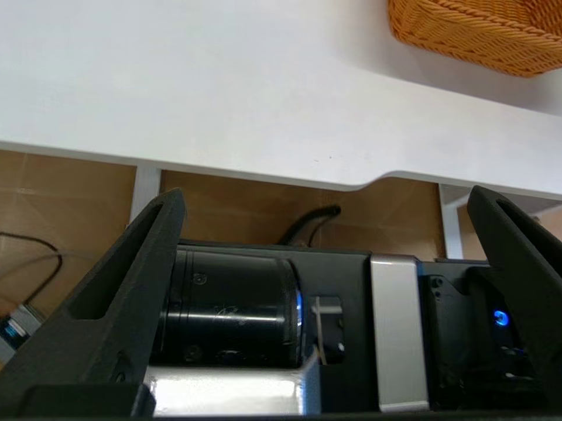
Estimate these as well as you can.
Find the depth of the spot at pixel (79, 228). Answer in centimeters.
93.9
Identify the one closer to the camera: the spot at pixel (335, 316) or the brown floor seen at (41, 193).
spot at pixel (335, 316)
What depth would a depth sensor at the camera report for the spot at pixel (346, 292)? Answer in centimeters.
35.3
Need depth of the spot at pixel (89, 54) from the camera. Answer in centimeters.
33.9
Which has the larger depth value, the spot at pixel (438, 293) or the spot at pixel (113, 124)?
spot at pixel (438, 293)
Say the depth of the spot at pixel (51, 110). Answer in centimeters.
31.7
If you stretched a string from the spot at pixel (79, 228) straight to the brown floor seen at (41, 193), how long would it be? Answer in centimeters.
12.2
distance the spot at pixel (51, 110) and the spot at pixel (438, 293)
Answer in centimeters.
39.5
